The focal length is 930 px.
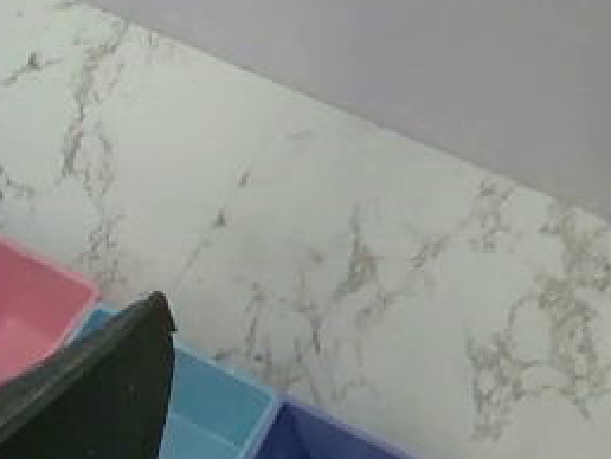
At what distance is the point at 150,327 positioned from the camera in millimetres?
142

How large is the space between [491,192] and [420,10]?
0.348 ft

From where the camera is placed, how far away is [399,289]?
431 mm

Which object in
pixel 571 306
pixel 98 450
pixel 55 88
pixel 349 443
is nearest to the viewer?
pixel 98 450

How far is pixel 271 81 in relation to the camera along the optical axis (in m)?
0.493

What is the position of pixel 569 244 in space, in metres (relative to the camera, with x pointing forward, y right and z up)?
(0.450, 0.132, -0.008)

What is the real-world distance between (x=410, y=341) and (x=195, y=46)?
0.200m

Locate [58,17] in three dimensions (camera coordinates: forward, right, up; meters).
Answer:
(0.505, -0.129, 0.113)

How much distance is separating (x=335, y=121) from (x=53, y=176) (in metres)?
0.140

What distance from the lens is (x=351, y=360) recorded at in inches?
16.17

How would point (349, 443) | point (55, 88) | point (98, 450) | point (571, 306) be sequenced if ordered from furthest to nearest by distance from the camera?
point (55, 88) > point (571, 306) > point (349, 443) > point (98, 450)

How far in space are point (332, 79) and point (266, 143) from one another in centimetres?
4.7

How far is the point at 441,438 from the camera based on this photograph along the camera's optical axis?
0.394 meters

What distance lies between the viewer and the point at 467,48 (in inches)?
16.29

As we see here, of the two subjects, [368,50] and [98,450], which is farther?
[368,50]

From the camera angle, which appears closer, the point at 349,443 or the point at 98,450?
the point at 98,450

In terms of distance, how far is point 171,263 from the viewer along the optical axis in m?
0.431

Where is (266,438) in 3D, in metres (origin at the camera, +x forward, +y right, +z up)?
(0.316, -0.012, -0.070)

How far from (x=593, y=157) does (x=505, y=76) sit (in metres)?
0.060

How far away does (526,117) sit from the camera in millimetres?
431

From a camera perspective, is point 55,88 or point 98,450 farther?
point 55,88

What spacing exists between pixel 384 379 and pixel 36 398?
1.014 ft

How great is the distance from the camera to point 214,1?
0.466m
